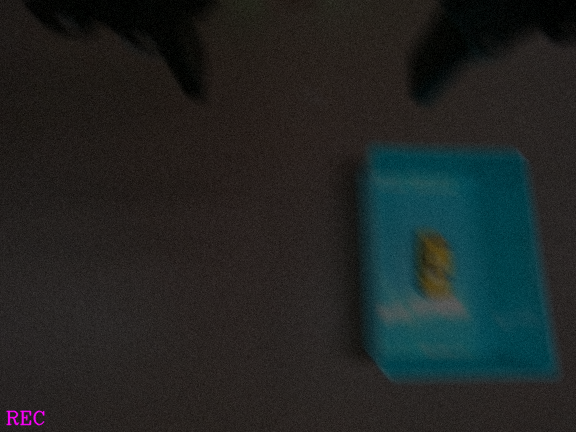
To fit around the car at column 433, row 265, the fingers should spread 4.8 cm.
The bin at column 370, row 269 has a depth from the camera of 52.6 cm.
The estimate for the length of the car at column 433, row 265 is 10.1 cm.
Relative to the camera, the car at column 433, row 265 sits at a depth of 54.9 cm.
